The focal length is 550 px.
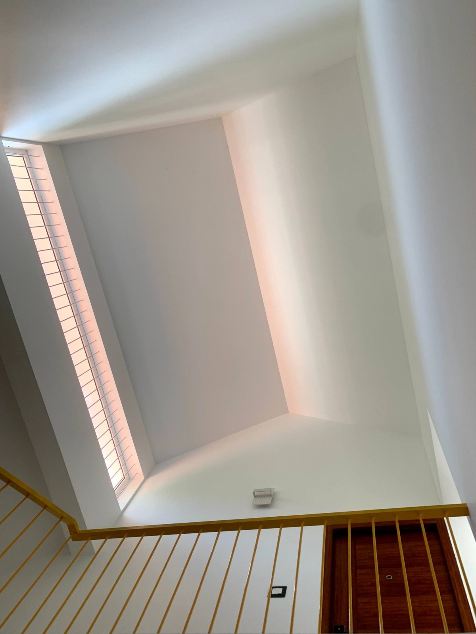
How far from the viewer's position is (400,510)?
2248mm

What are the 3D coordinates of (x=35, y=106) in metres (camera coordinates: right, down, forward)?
(-1.15, -1.20, 3.14)

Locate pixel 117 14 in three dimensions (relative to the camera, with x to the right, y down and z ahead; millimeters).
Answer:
(-455, -1145, 2092)

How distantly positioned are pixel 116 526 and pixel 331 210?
2768 millimetres

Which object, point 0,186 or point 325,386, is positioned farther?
point 325,386

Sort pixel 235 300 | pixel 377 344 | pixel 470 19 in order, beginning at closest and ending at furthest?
pixel 470 19
pixel 377 344
pixel 235 300

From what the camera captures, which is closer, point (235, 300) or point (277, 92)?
point (277, 92)

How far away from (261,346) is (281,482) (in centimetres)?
144

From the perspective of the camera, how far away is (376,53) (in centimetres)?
241

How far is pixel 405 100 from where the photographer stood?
187 cm

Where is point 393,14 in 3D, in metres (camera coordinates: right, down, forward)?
(0.49, -0.96, 1.75)

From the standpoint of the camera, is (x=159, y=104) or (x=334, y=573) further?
(x=159, y=104)

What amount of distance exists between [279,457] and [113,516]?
1388 millimetres

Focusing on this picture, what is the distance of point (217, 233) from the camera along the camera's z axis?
493cm

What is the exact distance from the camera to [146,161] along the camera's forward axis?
4.66 metres

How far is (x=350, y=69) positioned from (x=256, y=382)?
9.25 ft

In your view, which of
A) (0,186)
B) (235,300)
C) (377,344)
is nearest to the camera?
(0,186)

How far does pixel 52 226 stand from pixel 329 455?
2808 mm

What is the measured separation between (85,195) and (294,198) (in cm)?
173

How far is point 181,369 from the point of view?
4.98 m

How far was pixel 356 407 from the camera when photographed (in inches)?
183

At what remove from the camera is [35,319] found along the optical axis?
3.53 meters

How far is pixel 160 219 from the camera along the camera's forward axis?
15.6 ft
